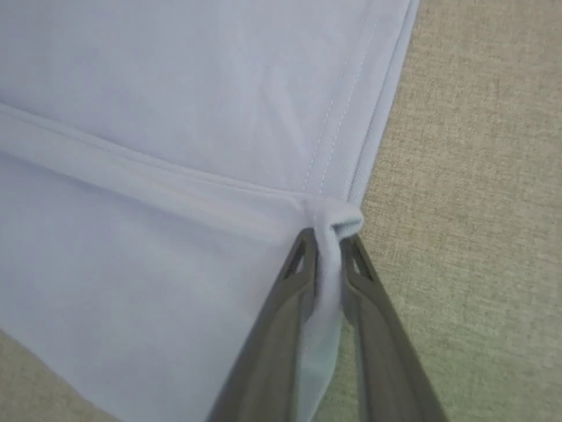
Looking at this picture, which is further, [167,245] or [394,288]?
[167,245]

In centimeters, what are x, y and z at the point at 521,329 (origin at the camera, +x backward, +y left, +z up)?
(-8.8, -8.2, -4.1)

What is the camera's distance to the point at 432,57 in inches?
4.38

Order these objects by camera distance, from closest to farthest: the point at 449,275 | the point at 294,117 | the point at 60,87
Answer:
the point at 449,275 < the point at 294,117 < the point at 60,87

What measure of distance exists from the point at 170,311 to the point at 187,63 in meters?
0.106

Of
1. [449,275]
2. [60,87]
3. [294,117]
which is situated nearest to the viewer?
[449,275]

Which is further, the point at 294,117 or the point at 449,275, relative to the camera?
the point at 294,117

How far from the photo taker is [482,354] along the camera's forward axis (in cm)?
8.9

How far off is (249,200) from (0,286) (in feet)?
0.396

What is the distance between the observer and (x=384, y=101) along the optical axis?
111 mm

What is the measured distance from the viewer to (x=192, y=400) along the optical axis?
0.359ft

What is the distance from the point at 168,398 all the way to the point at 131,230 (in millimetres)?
67

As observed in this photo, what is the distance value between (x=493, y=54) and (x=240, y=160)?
113mm

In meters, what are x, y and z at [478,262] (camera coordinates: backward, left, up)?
(-0.094, -0.070, -0.018)

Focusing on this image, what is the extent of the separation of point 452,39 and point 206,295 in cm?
14.4

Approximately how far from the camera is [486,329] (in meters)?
0.090

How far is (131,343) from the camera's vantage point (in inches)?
4.68

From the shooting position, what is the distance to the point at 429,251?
9.9cm

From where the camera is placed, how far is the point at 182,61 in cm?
13.4

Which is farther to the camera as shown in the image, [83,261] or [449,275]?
[83,261]

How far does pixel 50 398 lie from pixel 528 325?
0.189 meters

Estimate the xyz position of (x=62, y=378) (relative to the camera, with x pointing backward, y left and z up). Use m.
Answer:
(-0.126, 0.090, -0.069)

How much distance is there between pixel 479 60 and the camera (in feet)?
0.350
